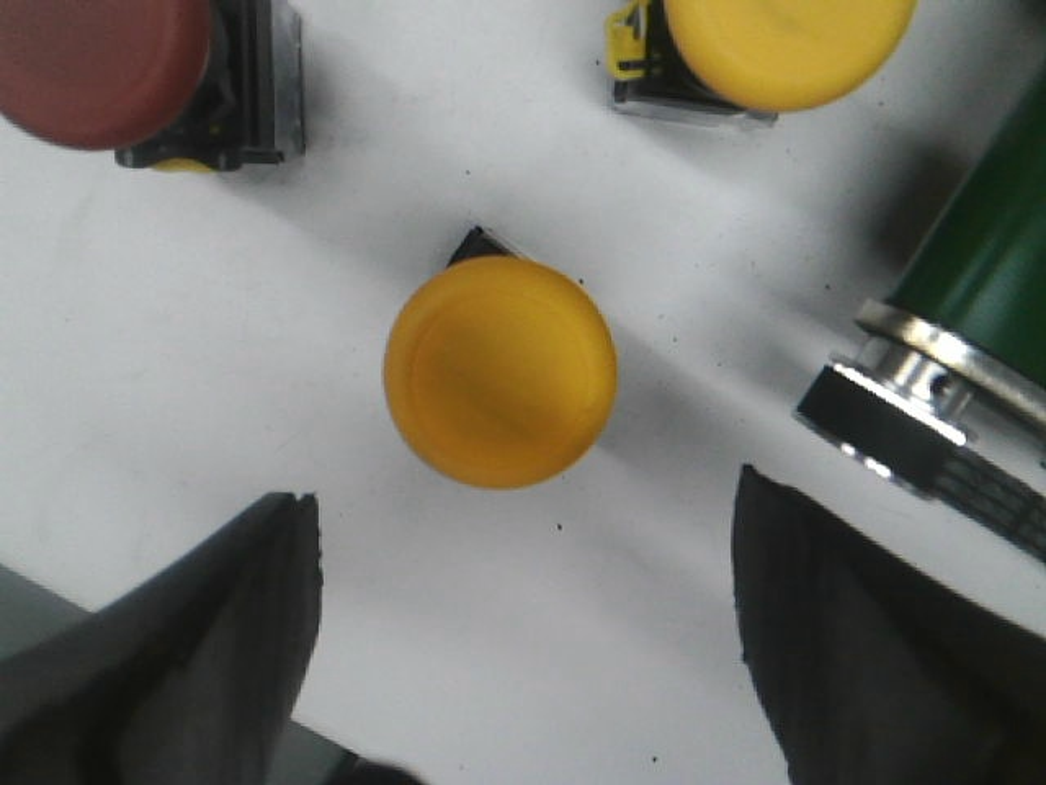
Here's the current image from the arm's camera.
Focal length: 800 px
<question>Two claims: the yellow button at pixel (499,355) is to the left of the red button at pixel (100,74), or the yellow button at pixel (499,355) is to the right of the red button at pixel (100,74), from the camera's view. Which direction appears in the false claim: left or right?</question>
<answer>left</answer>
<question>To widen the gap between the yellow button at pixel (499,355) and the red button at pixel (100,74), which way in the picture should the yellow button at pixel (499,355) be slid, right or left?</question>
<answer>right</answer>
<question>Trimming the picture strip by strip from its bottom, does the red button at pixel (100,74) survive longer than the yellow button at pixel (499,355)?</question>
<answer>yes</answer>
